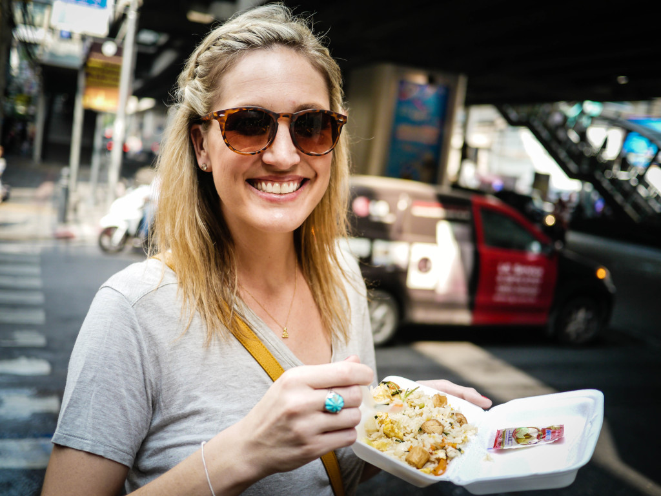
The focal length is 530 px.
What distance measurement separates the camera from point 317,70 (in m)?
1.47

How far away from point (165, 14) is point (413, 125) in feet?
19.0

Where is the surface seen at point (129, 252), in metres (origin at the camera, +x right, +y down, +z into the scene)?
(-3.98, 0.08, 10.58)

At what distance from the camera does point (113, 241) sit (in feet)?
33.2

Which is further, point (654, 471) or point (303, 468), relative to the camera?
point (654, 471)

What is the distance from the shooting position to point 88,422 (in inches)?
44.9

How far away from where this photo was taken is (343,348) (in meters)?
1.65

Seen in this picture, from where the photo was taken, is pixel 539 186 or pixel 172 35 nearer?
pixel 172 35

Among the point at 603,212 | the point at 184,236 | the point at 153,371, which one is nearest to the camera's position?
the point at 153,371

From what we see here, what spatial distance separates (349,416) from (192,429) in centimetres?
44

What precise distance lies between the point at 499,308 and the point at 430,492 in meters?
3.40

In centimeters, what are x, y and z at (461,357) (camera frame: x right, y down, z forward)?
(163, 135, 661)

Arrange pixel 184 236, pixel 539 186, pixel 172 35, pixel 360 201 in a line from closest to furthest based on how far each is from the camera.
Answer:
pixel 184 236
pixel 360 201
pixel 172 35
pixel 539 186

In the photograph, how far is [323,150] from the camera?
4.84ft

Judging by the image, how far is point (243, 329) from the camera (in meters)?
1.36

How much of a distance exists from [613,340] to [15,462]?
7.84 meters

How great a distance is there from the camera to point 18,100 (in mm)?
37562

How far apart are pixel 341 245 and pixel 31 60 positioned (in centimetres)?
2305

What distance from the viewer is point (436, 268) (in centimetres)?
644

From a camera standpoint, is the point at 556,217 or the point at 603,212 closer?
the point at 556,217

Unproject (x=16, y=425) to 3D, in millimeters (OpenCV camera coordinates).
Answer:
(-2464, 1390, 4188)

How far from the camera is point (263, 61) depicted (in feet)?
4.49

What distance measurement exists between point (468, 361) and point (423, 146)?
7035mm
